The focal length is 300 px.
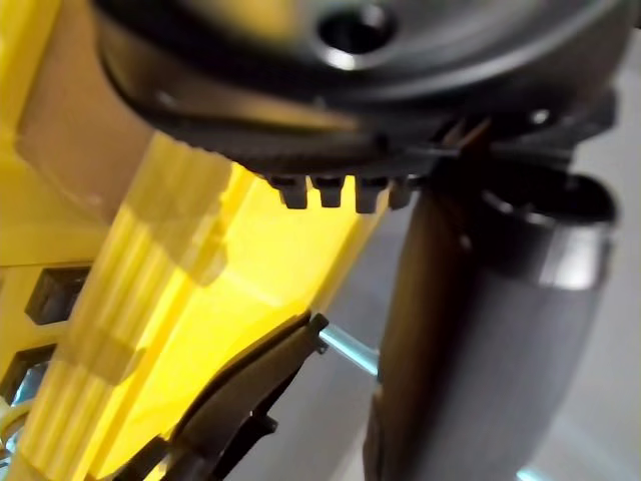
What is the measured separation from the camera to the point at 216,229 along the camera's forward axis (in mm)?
121

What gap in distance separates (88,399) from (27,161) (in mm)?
426

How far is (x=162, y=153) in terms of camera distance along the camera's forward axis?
4.33 inches

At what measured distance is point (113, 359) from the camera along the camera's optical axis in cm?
12.6

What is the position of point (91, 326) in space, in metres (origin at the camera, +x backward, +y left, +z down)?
(-0.125, 0.101, 0.028)

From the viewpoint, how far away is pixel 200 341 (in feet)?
0.526

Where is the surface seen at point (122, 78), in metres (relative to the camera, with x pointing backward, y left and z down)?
(-0.047, 0.034, -0.029)

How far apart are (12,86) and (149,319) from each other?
476mm

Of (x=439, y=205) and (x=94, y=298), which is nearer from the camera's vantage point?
(x=439, y=205)

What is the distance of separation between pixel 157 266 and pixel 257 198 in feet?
0.160

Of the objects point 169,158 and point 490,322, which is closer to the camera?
point 490,322

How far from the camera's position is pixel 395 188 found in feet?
0.323

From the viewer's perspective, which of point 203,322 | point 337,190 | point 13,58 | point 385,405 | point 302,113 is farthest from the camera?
point 13,58

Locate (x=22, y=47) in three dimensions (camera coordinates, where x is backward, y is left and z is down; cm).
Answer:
(-35.2, 38.4, -26.0)

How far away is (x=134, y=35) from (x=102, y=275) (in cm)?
10.9

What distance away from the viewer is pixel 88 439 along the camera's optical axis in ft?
0.439

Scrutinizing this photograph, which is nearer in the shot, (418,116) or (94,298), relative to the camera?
(418,116)

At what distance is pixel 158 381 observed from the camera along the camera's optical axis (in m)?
0.147

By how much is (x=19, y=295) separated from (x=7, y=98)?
38.1 cm

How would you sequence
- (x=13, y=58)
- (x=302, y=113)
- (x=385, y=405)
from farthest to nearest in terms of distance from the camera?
(x=13, y=58), (x=385, y=405), (x=302, y=113)

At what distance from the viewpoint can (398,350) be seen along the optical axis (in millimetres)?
64

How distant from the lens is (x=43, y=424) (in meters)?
0.138

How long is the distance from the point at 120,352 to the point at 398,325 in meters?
0.121
